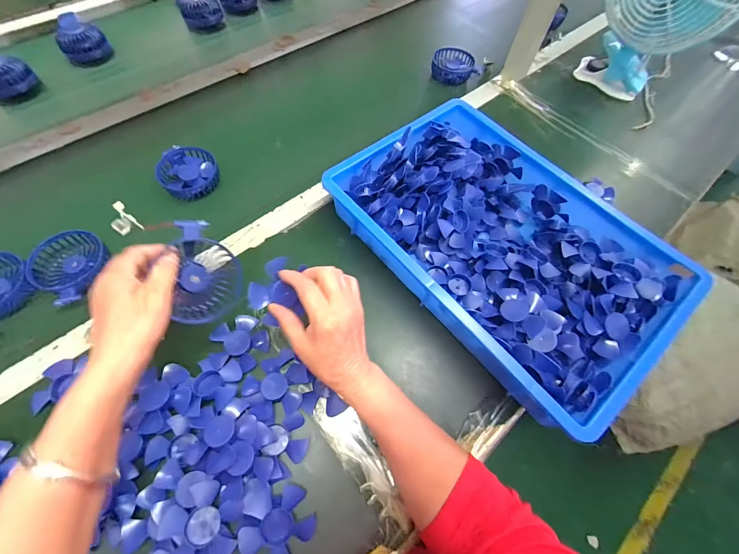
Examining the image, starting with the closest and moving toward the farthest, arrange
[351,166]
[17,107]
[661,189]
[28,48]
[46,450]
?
[46,450], [351,166], [661,189], [17,107], [28,48]

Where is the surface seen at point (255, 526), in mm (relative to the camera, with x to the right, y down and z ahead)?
(-113, 247, 320)

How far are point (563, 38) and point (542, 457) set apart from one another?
1.145 metres

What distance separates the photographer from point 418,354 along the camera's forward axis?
425 millimetres

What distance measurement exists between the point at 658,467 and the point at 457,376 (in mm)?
922

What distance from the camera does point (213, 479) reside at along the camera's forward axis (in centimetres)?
33.4

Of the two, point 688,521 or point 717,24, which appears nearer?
point 717,24

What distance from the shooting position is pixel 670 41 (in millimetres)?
536

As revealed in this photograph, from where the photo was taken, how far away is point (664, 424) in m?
0.641

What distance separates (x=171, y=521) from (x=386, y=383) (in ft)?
0.791

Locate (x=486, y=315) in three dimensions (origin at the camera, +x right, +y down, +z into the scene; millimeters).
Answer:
(149, 49, 413)

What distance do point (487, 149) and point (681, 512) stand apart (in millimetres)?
1058

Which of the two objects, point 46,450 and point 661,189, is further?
point 661,189

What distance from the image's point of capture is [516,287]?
1.398ft

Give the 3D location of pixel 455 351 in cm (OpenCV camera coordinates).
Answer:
(11.1, 9.7, 41.8)

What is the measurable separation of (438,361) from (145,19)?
3.151 ft

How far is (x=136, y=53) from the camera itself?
26.99 inches

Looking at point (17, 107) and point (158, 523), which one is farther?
point (17, 107)

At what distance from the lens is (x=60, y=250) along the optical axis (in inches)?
17.71

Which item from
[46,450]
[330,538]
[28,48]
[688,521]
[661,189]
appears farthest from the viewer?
[688,521]

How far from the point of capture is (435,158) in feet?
1.616

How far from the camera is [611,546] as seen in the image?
0.873 metres

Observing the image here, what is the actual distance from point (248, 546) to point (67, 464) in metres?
0.180
